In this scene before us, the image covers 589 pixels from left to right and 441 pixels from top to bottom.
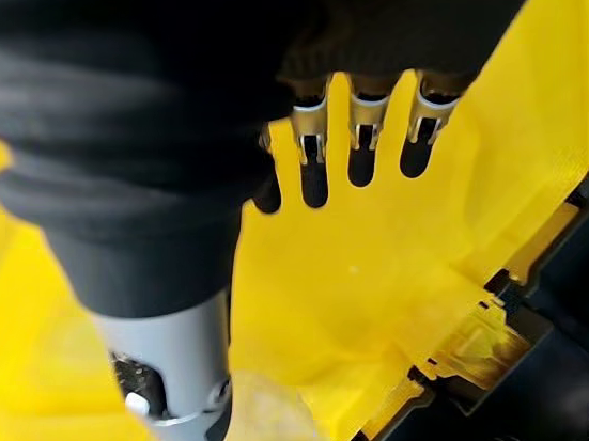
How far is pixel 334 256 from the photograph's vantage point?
0.797 ft

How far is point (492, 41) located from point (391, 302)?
0.239m

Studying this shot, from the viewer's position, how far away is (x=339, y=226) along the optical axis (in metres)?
0.233

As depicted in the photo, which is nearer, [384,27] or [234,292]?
[384,27]

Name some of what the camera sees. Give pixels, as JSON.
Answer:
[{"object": "yellow underside", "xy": [399, 253]}]

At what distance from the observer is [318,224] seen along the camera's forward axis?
0.226 meters

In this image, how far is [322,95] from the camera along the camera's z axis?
0.418ft

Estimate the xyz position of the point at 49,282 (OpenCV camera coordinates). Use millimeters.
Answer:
(-117, 30, 161)

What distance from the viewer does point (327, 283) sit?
254 mm

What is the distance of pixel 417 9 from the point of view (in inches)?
2.51

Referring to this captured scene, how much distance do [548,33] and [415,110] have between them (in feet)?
0.483

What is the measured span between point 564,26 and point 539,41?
0.018 metres

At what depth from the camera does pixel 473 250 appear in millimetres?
286

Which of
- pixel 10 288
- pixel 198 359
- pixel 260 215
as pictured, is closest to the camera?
pixel 198 359

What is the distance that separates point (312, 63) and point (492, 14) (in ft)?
0.117

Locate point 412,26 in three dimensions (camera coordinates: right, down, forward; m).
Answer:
(0.022, -0.037, 0.068)

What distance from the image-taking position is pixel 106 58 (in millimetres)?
44

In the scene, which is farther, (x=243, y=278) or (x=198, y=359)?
(x=243, y=278)
